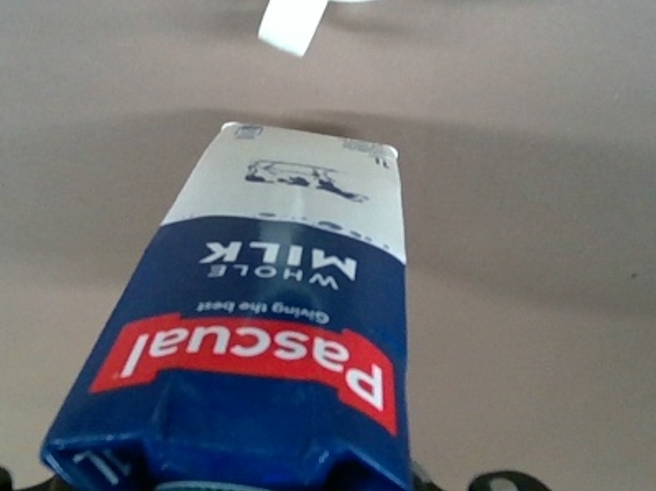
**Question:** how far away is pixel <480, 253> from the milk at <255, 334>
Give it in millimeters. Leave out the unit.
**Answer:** 251

